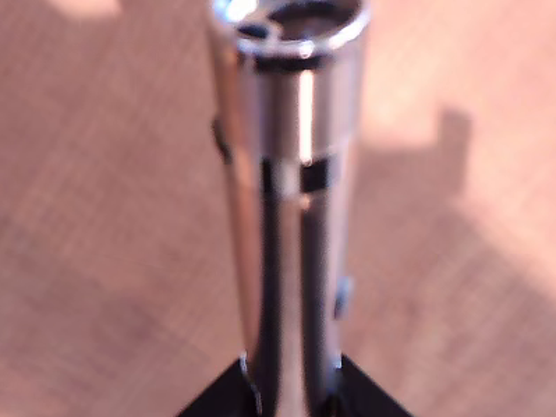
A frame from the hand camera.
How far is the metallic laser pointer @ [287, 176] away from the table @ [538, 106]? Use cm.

10.4 centimeters.

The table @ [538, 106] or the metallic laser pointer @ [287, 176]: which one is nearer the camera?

The metallic laser pointer.

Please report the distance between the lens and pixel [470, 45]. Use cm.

14.2 centimeters.

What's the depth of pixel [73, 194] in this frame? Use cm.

13.5 centimeters.

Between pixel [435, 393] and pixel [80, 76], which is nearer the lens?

Pixel [80, 76].

